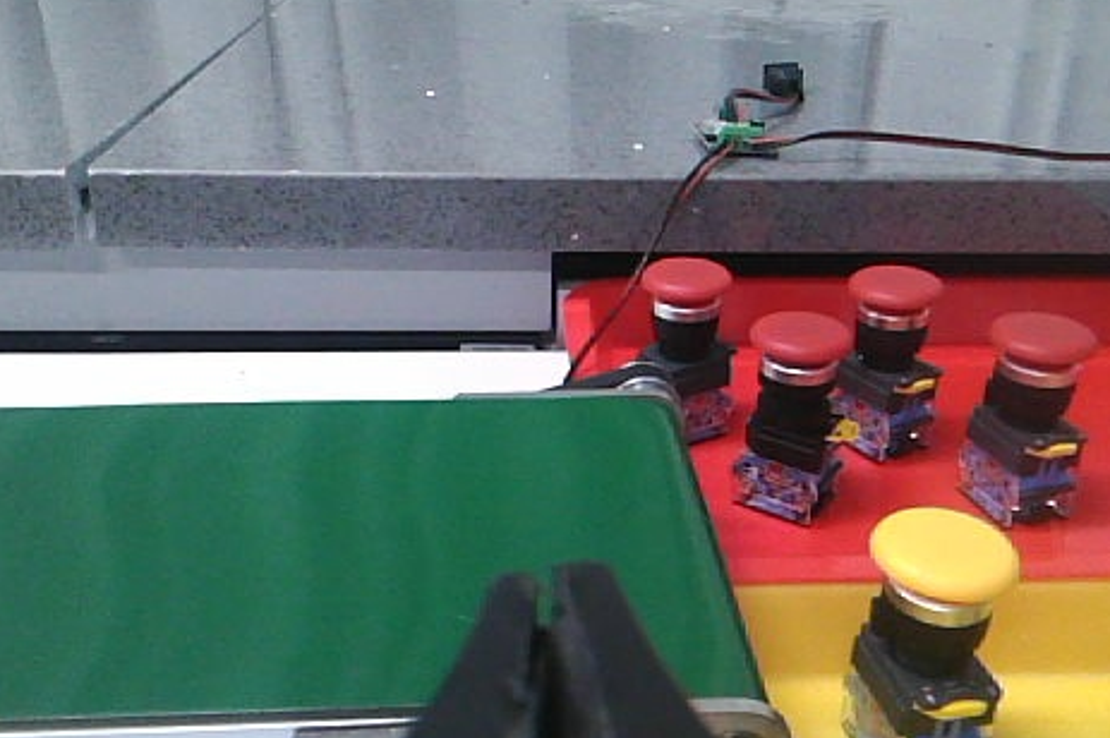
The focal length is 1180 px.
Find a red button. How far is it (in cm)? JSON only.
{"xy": [677, 281], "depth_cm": 48.7}
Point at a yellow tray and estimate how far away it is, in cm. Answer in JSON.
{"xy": [1092, 660], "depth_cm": 38.2}
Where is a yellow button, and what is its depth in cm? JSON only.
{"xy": [948, 557], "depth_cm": 31.1}
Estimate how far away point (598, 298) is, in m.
0.586
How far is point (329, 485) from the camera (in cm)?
35.8
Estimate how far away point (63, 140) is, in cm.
59.5
